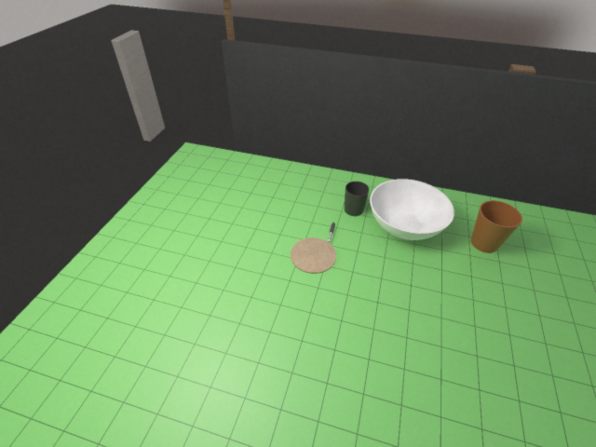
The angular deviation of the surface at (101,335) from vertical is 90 deg.
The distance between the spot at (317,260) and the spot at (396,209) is 25.5 centimetres.
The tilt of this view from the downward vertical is 46 deg.
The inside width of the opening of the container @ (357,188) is 5.3 centimetres.
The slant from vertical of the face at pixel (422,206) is 44 deg.
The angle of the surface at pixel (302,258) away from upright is 90 deg.
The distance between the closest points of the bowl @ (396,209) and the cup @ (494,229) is 4.6 centimetres.
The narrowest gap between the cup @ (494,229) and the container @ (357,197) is 23.4 centimetres.
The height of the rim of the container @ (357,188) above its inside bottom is 6.1 centimetres.
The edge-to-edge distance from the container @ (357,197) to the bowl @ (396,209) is 0.7 centimetres.
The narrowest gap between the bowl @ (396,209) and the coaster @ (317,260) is 11.3 centimetres.
